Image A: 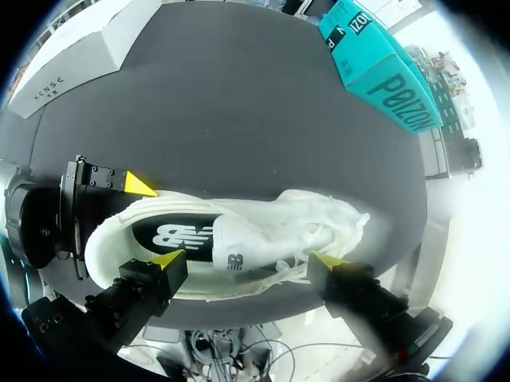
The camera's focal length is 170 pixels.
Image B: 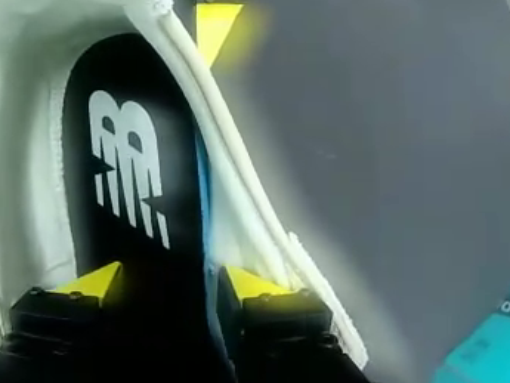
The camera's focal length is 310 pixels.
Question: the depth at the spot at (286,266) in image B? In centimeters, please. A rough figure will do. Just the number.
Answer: 11

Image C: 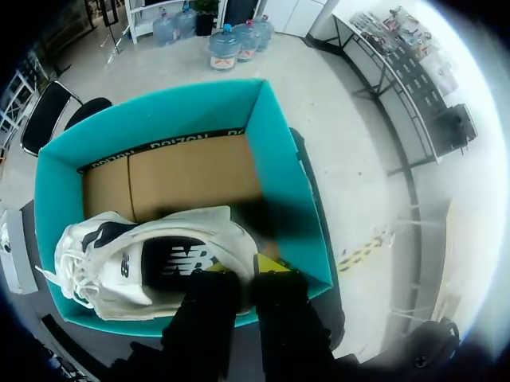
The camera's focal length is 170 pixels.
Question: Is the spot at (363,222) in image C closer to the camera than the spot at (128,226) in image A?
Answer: no

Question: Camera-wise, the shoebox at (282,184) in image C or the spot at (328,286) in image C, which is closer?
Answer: spot at (328,286) in image C

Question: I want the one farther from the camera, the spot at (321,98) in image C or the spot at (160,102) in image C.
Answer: spot at (321,98) in image C

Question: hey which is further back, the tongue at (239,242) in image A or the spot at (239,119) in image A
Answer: spot at (239,119) in image A

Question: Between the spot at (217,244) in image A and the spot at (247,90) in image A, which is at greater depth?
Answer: spot at (247,90) in image A

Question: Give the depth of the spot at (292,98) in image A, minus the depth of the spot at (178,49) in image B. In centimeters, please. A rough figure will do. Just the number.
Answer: 16

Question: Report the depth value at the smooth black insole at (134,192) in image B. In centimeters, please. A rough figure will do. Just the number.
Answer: 10

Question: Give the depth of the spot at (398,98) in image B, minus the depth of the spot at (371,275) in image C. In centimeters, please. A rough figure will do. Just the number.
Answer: -105

